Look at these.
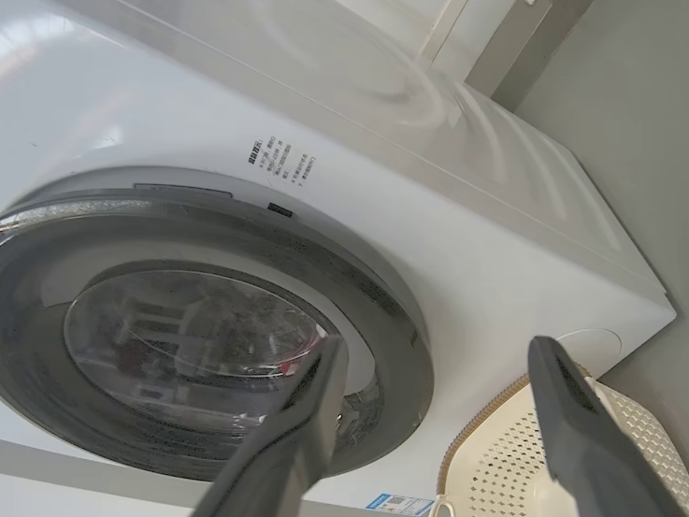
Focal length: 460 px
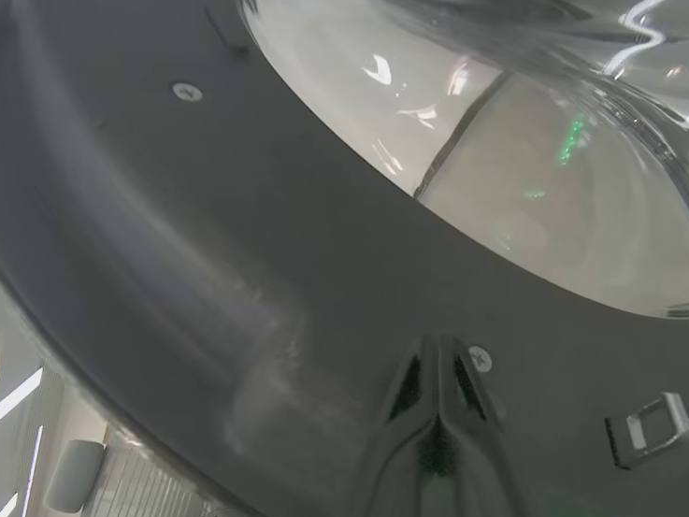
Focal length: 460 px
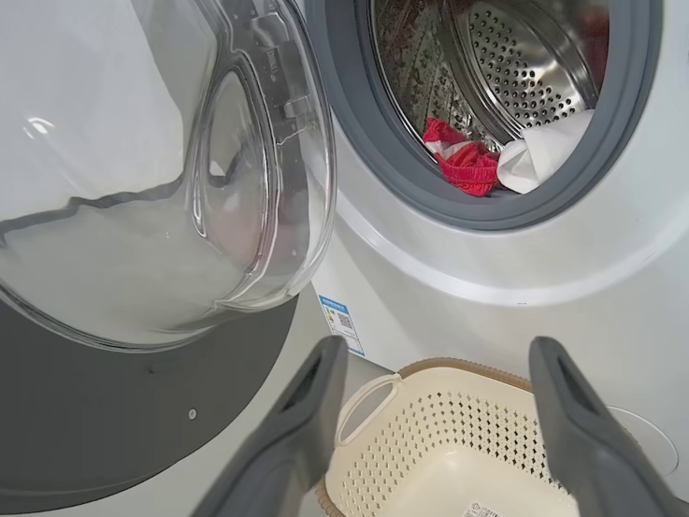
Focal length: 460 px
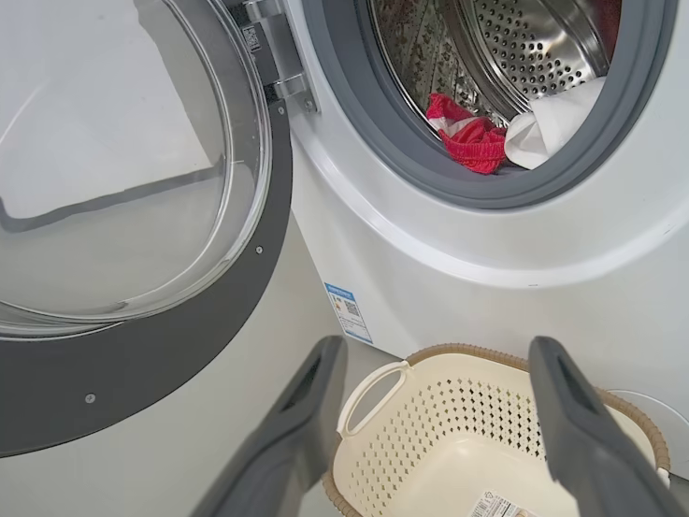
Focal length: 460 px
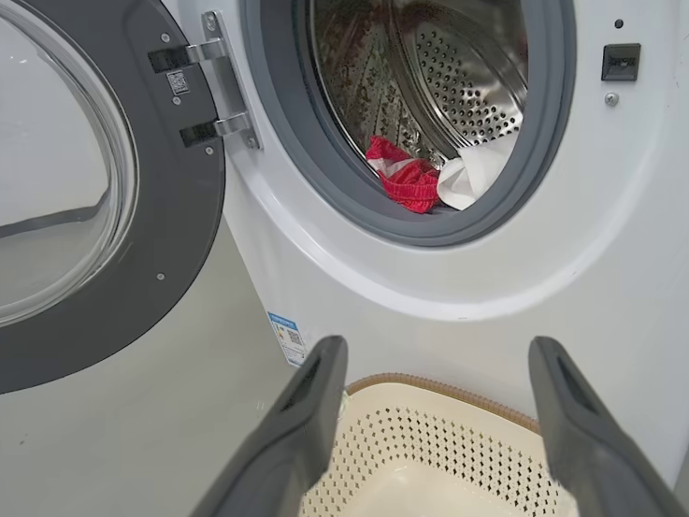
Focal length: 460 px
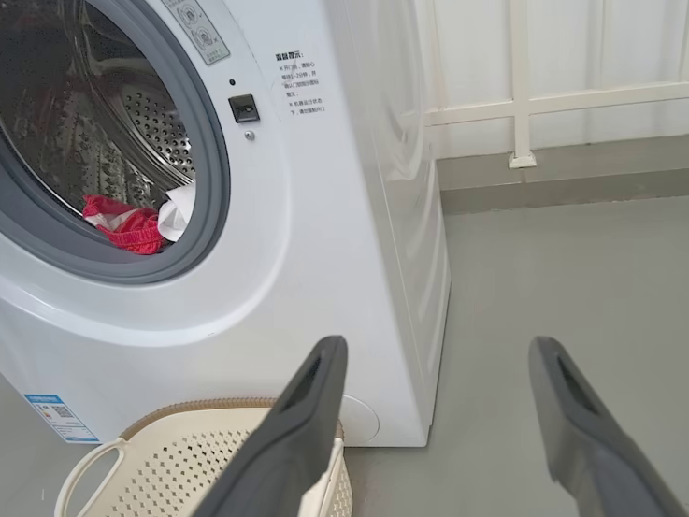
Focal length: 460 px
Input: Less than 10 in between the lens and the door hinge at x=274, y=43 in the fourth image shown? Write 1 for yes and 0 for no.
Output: 0
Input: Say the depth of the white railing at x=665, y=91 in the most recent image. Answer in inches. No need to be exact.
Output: 45 in.
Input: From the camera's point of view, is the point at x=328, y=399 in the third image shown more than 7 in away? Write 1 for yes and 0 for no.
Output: 0
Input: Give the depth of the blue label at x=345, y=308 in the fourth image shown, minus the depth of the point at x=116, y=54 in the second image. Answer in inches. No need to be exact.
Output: 24 in.
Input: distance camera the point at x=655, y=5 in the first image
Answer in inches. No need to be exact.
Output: 31 in.
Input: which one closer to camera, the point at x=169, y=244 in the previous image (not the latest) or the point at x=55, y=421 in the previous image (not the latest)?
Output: The point at x=169, y=244 in the previous image (not the latest).
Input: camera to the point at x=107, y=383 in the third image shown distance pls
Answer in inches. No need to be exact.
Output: 12 in.
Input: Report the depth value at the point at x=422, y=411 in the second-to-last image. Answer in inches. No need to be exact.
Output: 22 in.
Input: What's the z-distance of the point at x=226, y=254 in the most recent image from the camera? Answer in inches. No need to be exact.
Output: 21 in.
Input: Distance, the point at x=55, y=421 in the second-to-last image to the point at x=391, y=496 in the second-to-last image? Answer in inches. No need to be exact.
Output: 26 in.
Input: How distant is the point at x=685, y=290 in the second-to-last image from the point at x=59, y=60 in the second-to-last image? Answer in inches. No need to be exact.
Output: 22 in.
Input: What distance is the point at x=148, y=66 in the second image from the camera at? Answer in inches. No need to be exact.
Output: 6 in.
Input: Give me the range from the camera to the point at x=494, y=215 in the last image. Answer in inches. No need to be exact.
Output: 49 in.
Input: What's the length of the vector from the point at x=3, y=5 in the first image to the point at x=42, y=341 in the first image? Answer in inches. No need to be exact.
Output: 13 in.
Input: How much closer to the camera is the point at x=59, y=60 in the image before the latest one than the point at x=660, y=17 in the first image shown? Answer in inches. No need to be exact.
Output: 12 in.
